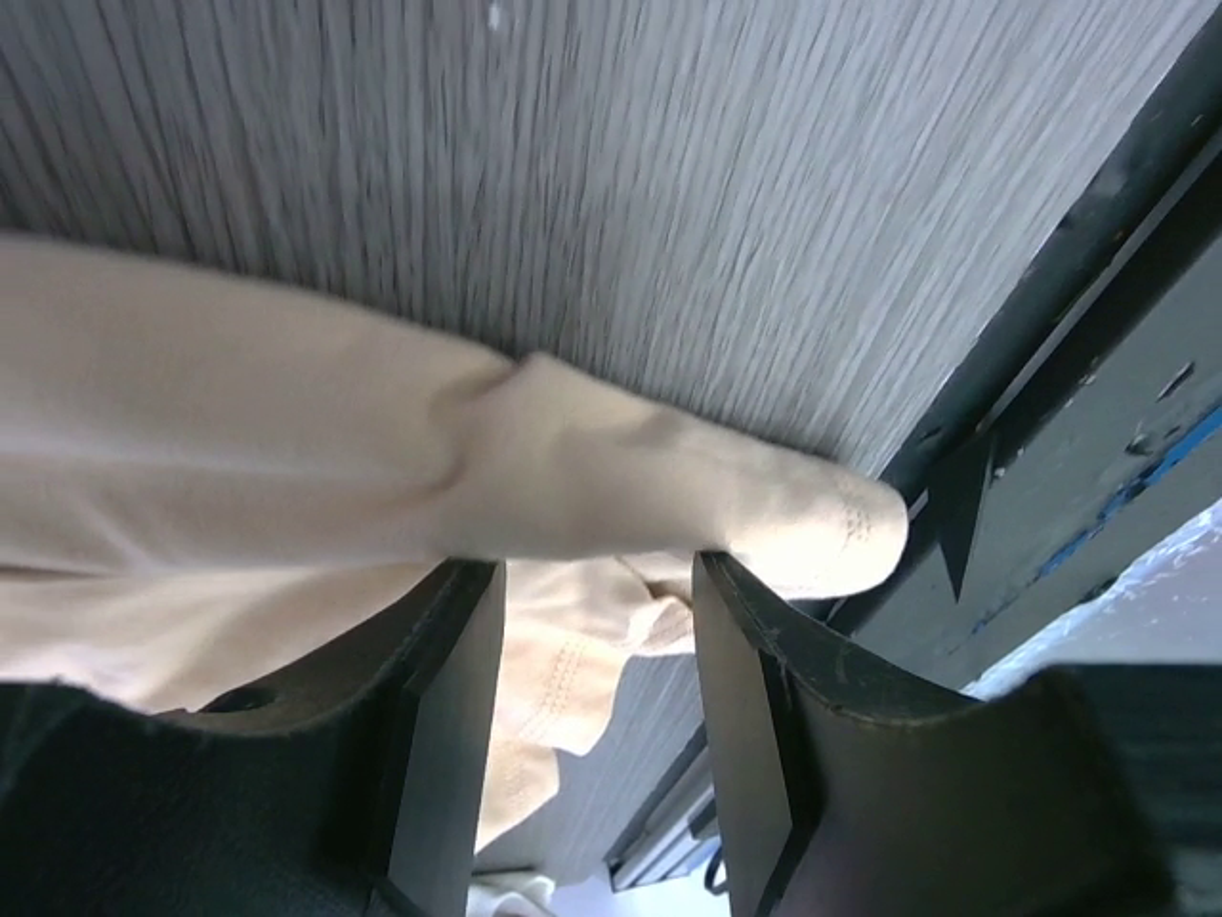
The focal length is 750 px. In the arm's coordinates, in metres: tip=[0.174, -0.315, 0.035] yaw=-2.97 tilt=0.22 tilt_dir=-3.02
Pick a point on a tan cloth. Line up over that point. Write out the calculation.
Tan cloth: pixel (239, 459)
Going straight down, the gripper lands at: (595, 554)
Gap right in the picture ≈ -0.054 m
Gap up in the picture ≈ 0.040 m
Picture right, in the arm's axes = (cos(yaw), sin(yaw)) = (cos(-2.97), sin(-2.97)) = (-0.985, -0.171)
Picture up, in the arm's axes = (-sin(yaw), cos(yaw)) = (0.171, -0.985)
Move = gap right × picture right + gap up × picture up = -0.054 × (-0.985, -0.171) + 0.040 × (0.171, -0.985) = (0.060, -0.030) m
Target = tip + move = (0.174, -0.315) + (0.060, -0.030) = (0.234, -0.345) m
Length of the move = √(0.060² + (-0.030)²) = 0.067 m
Lined up before moving (within 0.02 m)? 0.067 ≥ 0.02, so no
